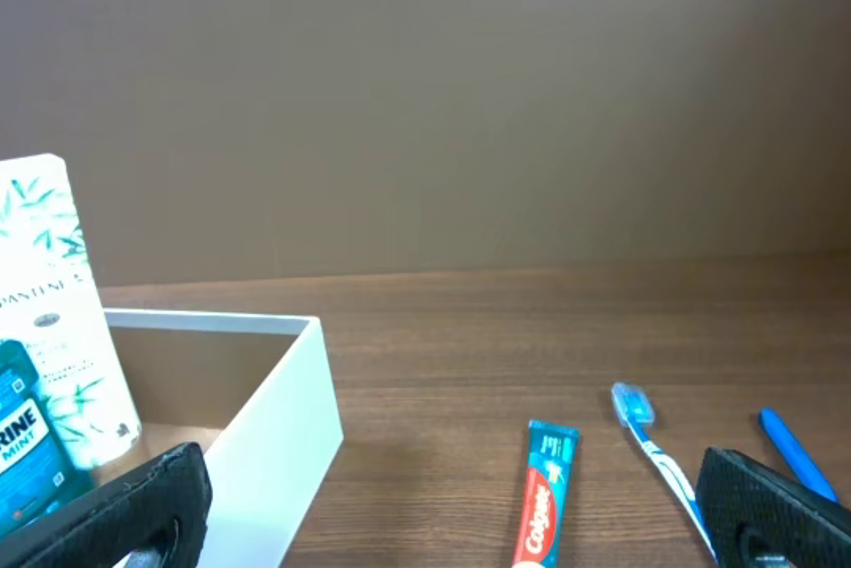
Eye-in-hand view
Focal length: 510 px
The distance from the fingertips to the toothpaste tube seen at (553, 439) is 27.0 cm.
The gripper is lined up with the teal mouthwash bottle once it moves 23.1 cm left and 13.2 cm down.
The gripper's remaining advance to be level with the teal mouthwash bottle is 12.3 cm.
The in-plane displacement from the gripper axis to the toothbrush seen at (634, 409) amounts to 12.1 cm right and 16.7 cm down.
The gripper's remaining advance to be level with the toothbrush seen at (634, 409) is 22.9 cm.
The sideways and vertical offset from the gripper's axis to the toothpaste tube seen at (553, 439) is 5.8 cm right and 17.0 cm down.
